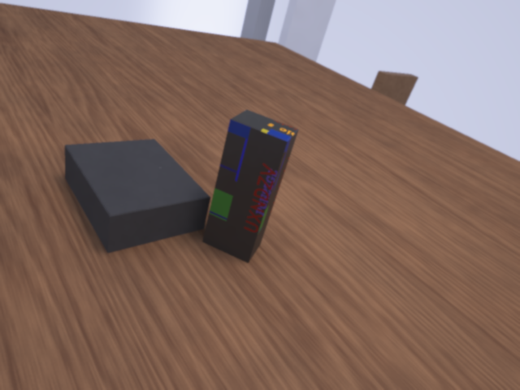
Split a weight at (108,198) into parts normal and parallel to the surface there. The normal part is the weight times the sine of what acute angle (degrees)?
90

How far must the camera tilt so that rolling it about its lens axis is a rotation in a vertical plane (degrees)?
30

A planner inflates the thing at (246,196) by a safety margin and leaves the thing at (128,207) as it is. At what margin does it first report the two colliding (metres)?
0.007

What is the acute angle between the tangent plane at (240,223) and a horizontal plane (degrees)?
90

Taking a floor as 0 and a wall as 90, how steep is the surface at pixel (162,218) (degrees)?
90

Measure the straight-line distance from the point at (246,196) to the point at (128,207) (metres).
0.082

